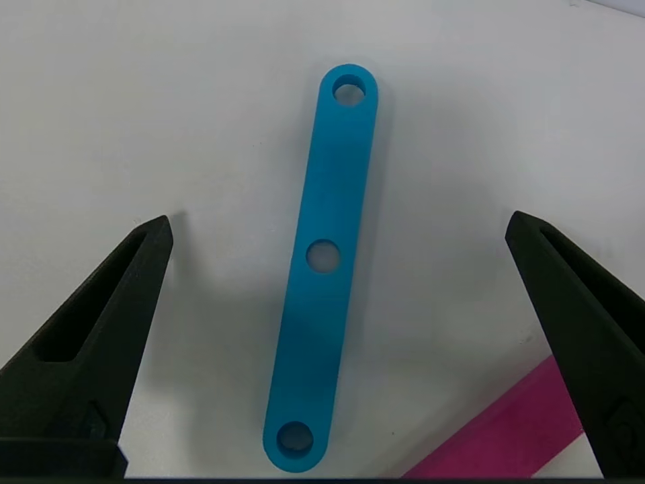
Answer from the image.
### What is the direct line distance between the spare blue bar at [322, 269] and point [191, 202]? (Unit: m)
Approximately 0.046 m

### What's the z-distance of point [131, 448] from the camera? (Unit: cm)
Approximately 12.3 cm

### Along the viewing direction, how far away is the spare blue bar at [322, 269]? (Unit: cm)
Approximately 12.8 cm

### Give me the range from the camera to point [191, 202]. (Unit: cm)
Approximately 13.5 cm

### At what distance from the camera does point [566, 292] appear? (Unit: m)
Approximately 0.097 m

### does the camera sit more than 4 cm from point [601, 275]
Yep

